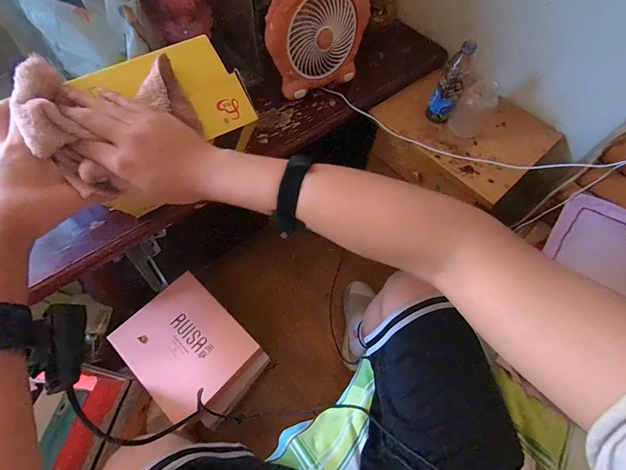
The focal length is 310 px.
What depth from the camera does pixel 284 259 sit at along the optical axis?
1033 millimetres

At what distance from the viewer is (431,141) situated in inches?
32.33

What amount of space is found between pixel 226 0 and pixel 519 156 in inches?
33.38

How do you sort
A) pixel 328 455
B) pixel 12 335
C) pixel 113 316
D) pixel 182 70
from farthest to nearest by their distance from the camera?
pixel 113 316
pixel 328 455
pixel 182 70
pixel 12 335

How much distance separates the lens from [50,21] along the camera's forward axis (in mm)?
589

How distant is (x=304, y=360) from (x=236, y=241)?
44.2 cm

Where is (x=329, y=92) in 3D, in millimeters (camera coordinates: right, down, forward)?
(44, -378, 822)

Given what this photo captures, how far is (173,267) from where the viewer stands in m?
0.985

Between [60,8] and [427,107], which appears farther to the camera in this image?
[427,107]

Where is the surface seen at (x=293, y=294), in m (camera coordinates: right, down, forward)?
(-0.066, 0.199, 1.027)

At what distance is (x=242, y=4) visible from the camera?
2.444ft

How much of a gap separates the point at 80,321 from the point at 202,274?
750mm

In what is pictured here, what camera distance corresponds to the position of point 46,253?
0.595 metres

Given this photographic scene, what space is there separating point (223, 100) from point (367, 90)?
57.6 centimetres

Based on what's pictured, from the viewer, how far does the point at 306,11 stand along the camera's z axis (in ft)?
2.138

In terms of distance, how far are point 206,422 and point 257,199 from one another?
73.2 centimetres

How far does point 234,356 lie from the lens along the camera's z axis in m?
0.763

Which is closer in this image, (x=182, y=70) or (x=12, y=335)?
(x=12, y=335)

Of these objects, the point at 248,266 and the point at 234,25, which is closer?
the point at 234,25

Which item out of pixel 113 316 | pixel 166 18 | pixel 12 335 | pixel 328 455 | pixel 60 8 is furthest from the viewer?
pixel 113 316

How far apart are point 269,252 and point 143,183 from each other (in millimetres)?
737

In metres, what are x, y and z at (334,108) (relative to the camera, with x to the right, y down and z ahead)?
(0.055, -0.328, 0.798)

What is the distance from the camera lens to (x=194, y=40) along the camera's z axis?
36.6 centimetres
